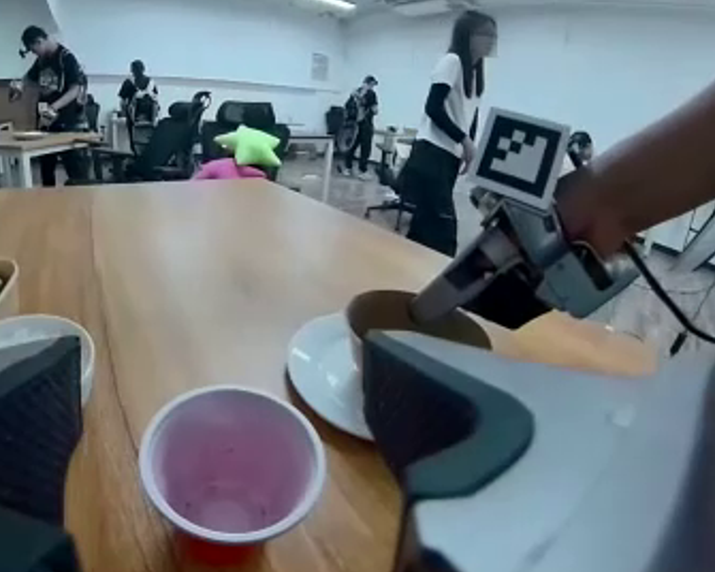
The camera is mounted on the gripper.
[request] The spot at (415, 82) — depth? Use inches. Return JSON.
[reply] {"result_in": 201.3}
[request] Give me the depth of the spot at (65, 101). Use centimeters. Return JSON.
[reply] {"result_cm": 146.9}
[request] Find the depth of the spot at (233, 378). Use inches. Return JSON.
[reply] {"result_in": 10.3}
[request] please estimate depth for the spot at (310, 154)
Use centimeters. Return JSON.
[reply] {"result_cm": 599.6}
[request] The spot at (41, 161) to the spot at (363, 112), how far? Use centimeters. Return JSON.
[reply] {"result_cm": 442.8}
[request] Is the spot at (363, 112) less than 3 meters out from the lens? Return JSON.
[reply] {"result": false}
